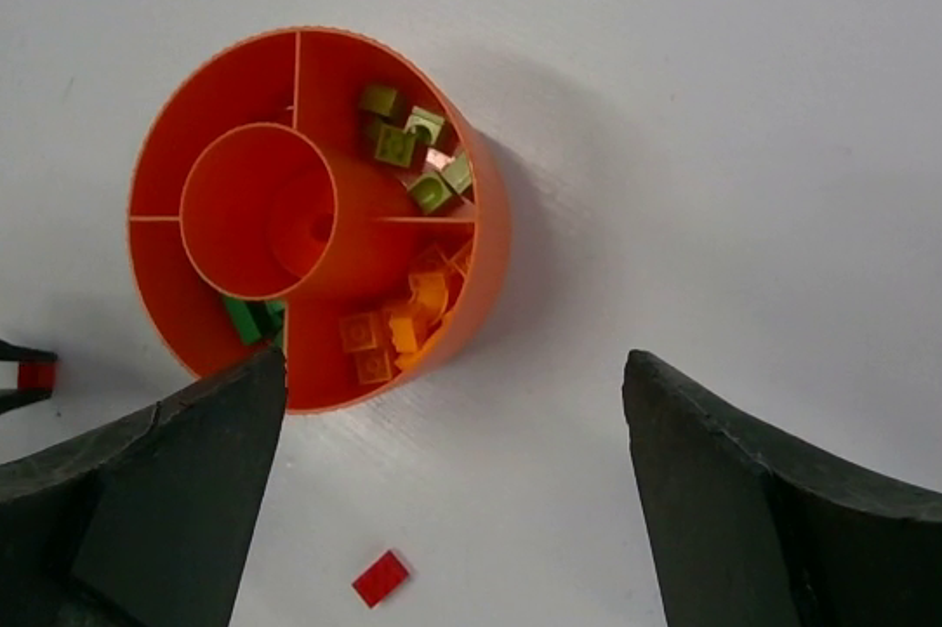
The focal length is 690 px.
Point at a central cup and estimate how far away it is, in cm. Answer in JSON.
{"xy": [282, 214], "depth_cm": 29.0}
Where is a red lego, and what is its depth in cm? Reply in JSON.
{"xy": [386, 574], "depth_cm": 34.1}
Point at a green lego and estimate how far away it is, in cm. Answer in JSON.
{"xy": [383, 101], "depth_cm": 30.6}
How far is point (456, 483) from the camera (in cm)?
33.9
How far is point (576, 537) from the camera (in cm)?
32.5
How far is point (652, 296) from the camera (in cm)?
32.0
